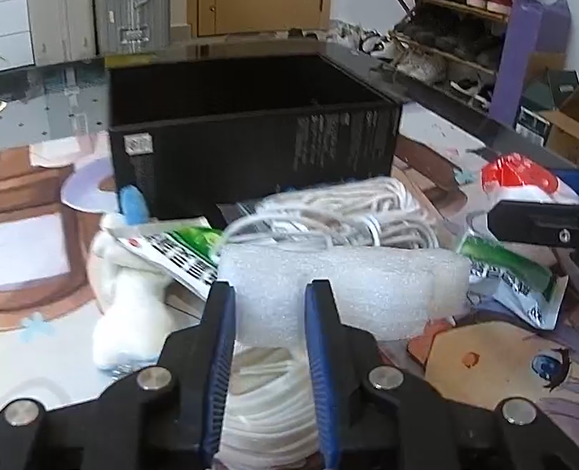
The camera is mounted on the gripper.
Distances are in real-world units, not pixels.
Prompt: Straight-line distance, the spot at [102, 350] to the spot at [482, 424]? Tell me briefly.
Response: approx 5.9 inches

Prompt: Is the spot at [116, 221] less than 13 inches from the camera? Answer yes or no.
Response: yes

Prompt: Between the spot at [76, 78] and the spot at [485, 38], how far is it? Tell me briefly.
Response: Around 62.0 inches, point to point.

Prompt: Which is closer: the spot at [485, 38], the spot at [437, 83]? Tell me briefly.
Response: The spot at [485, 38], by the look of it.

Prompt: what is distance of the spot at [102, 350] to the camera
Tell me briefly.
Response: It's 6.6 inches away.

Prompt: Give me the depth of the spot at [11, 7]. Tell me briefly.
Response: It's about 55.1 inches away.

